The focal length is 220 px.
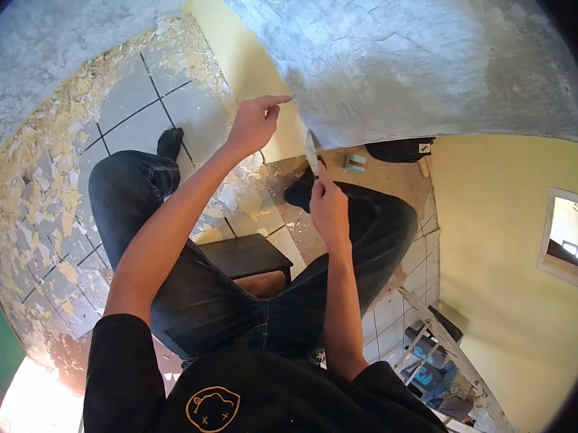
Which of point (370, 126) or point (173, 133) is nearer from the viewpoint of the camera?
point (370, 126)

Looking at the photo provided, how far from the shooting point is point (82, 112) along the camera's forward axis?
515 millimetres

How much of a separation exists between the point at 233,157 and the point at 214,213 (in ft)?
1.843

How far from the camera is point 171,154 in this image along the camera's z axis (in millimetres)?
699

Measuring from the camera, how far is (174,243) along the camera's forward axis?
275 mm

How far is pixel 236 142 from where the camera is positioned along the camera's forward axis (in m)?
0.304

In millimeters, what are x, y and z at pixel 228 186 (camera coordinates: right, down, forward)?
(-227, -116, 820)

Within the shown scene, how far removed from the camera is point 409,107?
220mm

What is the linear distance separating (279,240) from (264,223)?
9.8 cm

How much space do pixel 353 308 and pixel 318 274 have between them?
0.142 metres

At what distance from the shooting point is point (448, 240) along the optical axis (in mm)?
1278

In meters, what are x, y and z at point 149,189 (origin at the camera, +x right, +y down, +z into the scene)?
(-0.208, -0.042, 0.285)

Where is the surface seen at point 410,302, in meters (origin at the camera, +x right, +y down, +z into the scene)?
(0.608, 0.415, 0.922)

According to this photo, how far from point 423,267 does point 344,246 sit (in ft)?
4.546

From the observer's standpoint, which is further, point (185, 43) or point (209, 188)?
point (185, 43)

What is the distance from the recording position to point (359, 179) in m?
1.036

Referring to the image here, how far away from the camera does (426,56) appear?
0.505ft

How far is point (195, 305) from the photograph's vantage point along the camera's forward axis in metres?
0.350

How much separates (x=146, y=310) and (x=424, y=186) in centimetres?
148.4

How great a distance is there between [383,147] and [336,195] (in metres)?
0.772
